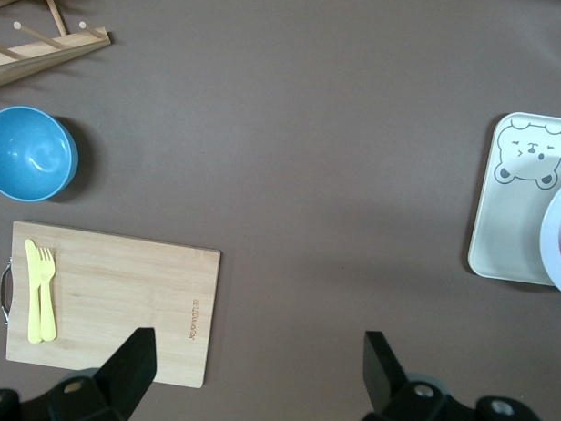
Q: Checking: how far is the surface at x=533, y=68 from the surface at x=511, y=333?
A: 17.1 inches.
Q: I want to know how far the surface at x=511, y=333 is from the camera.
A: 23.4 inches.
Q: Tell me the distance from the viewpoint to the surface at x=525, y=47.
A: 21.4 inches.
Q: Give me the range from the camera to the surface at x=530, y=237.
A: 22.6 inches.
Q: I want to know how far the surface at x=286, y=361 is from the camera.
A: 23.5 inches.
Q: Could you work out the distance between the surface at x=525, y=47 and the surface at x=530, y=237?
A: 11.8 inches.
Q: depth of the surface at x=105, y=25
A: 21.2 inches.
